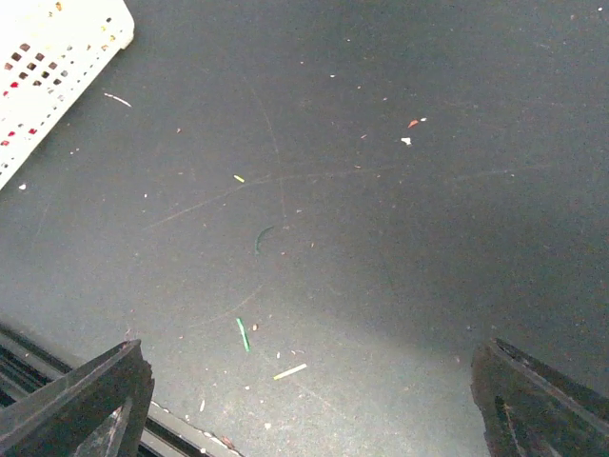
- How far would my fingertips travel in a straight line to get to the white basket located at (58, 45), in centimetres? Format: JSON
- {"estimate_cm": 36.5}
